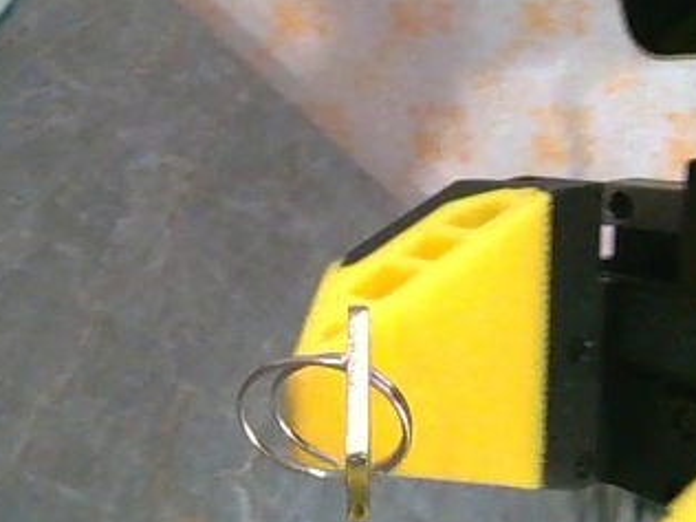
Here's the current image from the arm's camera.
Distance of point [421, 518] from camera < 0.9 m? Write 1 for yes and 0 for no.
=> 1
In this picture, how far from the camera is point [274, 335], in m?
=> Maybe 0.444 m.
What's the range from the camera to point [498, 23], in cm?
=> About 62.2 cm from the camera.
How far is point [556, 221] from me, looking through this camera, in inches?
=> That's 6.2 in.
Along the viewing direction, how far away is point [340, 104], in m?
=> Looks like 0.688 m.
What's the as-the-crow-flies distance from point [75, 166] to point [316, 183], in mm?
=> Around 178 mm.
